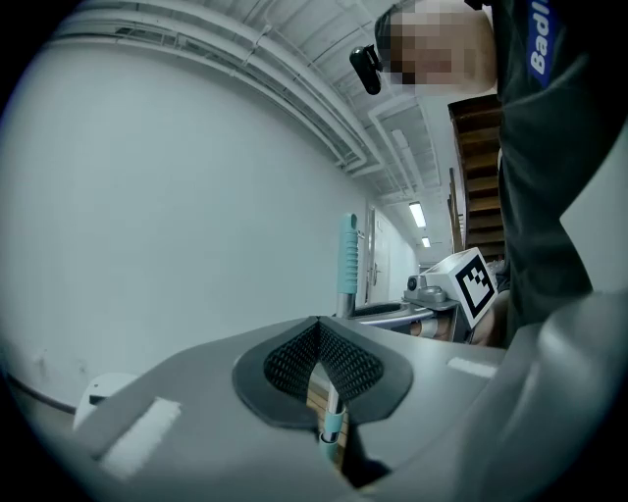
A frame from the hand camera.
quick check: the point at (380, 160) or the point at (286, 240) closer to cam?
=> the point at (286, 240)
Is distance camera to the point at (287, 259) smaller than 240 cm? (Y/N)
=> Y
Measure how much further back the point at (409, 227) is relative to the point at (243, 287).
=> 275.7 cm
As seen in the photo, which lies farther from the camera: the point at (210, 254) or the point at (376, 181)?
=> the point at (376, 181)
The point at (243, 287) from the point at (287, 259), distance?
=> 37.2 cm
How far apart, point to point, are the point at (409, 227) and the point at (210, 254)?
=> 425.4 cm
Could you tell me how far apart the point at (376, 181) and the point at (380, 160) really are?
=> 72.4 cm
